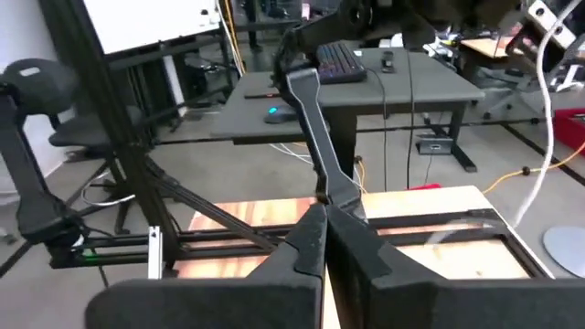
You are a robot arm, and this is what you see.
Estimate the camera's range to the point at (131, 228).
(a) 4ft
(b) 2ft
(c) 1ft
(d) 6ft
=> d
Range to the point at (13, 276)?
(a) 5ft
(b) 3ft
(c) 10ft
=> a
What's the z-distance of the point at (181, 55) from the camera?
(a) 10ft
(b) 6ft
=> a
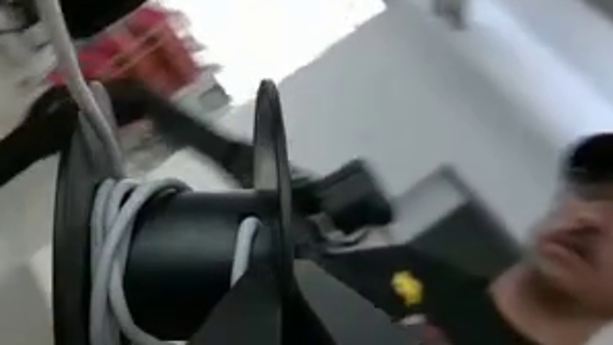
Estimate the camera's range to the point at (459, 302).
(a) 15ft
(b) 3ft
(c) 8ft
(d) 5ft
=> b
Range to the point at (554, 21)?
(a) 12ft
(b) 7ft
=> a
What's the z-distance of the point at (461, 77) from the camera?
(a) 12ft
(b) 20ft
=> a
